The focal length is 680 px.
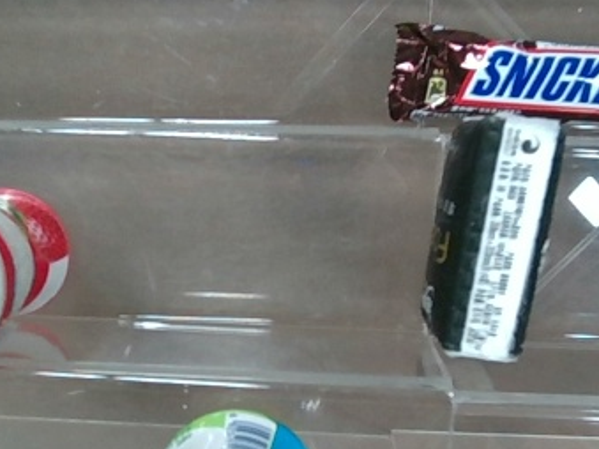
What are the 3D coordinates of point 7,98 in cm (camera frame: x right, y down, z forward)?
(-15.1, -6.5, 35.3)

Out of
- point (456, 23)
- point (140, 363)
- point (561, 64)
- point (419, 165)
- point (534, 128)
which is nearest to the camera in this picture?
point (534, 128)

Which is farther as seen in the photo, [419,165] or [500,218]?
[419,165]

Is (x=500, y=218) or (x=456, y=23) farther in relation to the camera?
(x=456, y=23)

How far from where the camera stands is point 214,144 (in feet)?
0.90

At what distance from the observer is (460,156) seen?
231 mm

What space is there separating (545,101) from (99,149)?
18.8cm

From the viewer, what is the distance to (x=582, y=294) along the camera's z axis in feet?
1.11

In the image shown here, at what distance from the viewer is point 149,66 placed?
1.148 feet

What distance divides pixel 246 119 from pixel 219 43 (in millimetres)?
39

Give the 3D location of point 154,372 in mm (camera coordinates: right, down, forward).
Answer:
(-48, 49, 220)

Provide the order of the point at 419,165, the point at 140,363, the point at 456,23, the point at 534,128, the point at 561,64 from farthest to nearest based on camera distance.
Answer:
the point at 456,23
the point at 561,64
the point at 419,165
the point at 140,363
the point at 534,128

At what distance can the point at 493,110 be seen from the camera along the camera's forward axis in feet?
1.01

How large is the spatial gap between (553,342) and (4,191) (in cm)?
26.5

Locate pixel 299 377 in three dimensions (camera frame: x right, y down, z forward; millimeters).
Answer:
(0, 50, 218)

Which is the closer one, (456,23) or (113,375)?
(113,375)

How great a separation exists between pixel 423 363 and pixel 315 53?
0.556 feet

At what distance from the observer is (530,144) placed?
8.28 inches

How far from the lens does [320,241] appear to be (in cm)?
28.3

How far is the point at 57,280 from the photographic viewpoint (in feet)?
0.86

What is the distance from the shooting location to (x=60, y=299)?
0.928 feet

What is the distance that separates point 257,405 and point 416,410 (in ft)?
0.17

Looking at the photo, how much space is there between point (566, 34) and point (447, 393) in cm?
21.0
